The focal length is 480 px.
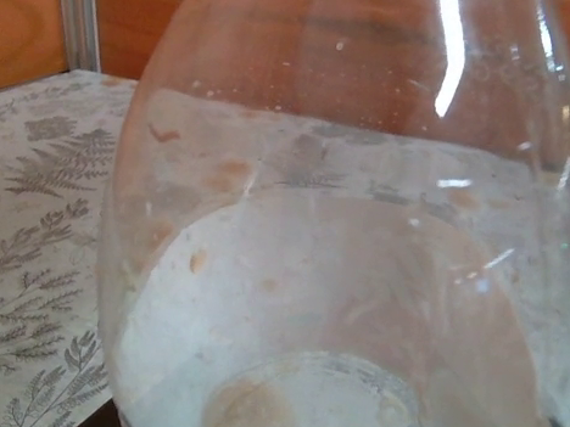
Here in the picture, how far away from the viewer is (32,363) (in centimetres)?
25.0

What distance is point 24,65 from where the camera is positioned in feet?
2.255

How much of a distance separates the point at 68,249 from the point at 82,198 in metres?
0.073

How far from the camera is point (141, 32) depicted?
2.364 feet

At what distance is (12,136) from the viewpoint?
0.489m

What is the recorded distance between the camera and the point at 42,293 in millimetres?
296

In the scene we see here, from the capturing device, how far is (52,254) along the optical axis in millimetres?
330

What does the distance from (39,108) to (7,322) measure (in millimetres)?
368

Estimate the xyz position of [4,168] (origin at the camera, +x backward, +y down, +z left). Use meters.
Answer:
(-0.429, -0.040, 0.248)

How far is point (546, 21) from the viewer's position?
541mm

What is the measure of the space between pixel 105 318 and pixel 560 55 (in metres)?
0.577

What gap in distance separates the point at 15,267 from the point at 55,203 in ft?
0.278

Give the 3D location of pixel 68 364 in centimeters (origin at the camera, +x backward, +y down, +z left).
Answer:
(-25.2, 7.9, 11.2)

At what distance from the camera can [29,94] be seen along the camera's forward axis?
600mm

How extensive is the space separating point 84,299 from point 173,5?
0.530 metres

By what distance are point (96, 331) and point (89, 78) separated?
20.19 inches

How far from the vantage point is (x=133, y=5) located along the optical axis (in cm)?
70.5

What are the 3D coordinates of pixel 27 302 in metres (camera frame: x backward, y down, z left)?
(-0.288, 0.053, 0.153)
